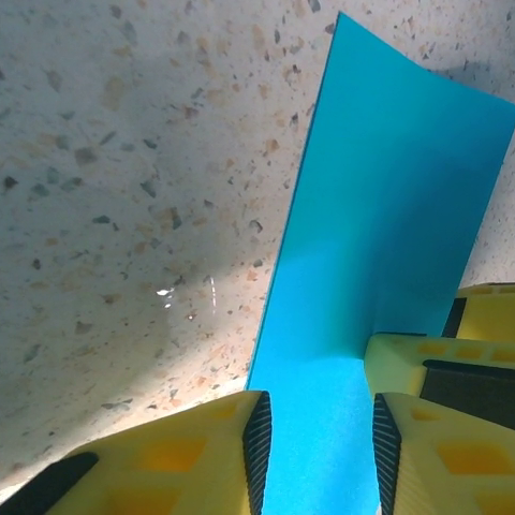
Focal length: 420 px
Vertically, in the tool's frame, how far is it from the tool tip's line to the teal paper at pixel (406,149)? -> Up: 4.3 centimetres
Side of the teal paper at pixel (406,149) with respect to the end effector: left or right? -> Right
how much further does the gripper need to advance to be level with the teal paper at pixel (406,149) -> 6.8 centimetres
